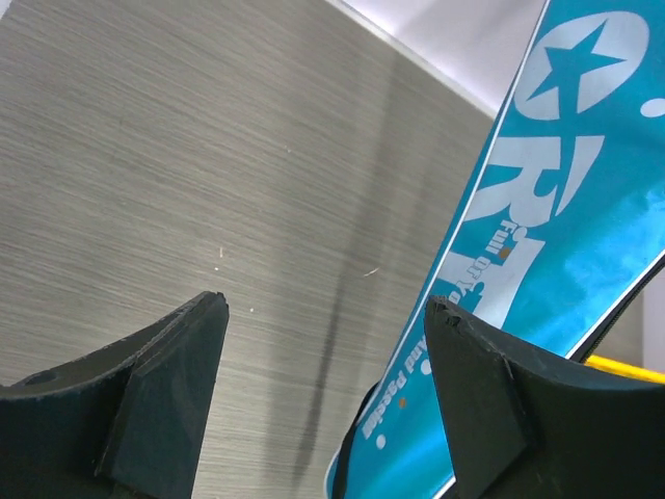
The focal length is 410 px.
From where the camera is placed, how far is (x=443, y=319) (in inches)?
4.87

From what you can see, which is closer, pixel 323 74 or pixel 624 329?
pixel 323 74

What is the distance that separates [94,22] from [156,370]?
17.03 inches

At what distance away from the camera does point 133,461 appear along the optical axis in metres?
0.08

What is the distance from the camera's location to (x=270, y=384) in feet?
1.38

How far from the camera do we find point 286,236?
0.46 meters

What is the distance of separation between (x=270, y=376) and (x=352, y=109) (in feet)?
1.13

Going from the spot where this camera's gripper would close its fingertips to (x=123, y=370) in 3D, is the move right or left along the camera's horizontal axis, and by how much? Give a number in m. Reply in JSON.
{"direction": "left", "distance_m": 0.038}

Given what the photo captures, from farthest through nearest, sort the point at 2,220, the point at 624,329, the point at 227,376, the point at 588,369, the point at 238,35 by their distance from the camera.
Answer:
the point at 624,329 > the point at 238,35 > the point at 227,376 > the point at 2,220 > the point at 588,369

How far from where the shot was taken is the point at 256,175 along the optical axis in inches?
17.66

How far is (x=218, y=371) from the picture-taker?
39.7 centimetres

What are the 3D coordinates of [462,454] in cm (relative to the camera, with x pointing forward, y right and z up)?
(10.7, 3.4, -5.4)

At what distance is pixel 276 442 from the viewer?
1.361 ft

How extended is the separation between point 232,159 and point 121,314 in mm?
190

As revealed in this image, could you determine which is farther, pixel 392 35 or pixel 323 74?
pixel 392 35

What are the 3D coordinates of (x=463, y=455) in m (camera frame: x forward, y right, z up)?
(0.106, 0.034, -0.054)

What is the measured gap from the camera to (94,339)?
34.9 cm

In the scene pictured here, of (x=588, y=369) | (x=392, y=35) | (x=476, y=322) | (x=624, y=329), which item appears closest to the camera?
(x=588, y=369)

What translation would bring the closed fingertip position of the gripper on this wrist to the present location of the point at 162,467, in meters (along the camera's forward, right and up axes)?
(-0.056, -0.036, -0.031)

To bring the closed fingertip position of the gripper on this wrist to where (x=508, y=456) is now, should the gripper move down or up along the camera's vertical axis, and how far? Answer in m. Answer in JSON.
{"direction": "down", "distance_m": 0.023}

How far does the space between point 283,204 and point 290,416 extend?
22.9 centimetres

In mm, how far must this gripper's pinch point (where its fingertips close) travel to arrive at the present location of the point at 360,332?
346

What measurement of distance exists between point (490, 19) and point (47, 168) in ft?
1.81

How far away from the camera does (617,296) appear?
9.77 inches

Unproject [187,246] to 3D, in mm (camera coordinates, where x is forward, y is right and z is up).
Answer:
(401, -144, 5)

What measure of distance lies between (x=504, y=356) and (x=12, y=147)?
0.41m

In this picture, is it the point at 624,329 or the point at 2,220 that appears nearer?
the point at 2,220
